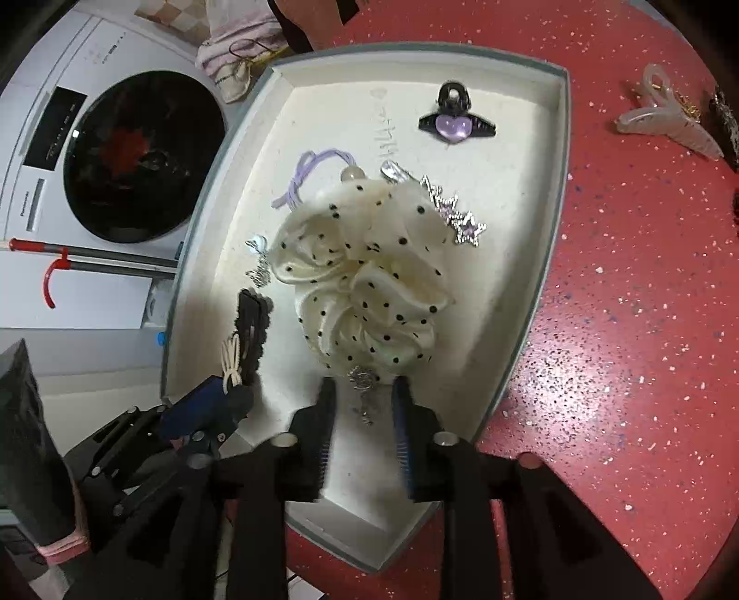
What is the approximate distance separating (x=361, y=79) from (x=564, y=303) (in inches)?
7.61

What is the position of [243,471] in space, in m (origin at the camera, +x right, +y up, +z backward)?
(-0.033, -0.043, -0.065)

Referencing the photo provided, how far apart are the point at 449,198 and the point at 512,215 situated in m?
0.033

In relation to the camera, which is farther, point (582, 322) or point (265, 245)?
point (265, 245)

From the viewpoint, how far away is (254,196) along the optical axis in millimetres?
186

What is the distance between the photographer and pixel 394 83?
0.143 metres

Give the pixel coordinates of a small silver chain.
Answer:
[363, 383]

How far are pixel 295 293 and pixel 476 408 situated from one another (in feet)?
0.335

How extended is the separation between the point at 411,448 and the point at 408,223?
0.067 metres

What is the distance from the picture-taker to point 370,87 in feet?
0.492

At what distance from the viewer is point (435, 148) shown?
133 mm

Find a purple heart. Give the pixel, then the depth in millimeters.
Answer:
[455,121], 114 millimeters

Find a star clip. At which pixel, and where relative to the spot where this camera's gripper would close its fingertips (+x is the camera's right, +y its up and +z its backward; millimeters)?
(457, 217), offset (46, 85, 0)

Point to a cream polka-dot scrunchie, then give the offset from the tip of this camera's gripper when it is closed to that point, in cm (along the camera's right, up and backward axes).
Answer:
(365, 282), offset (0.0, 4.8, 3.3)

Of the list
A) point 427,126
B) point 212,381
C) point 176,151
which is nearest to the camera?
point 427,126

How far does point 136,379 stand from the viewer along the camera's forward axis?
1.990 ft

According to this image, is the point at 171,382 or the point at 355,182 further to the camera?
the point at 171,382

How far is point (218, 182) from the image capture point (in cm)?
17.1

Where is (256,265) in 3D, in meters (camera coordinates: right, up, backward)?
(-0.072, 0.034, -0.181)

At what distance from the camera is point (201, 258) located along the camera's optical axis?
186mm

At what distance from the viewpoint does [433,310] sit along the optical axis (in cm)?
8.8
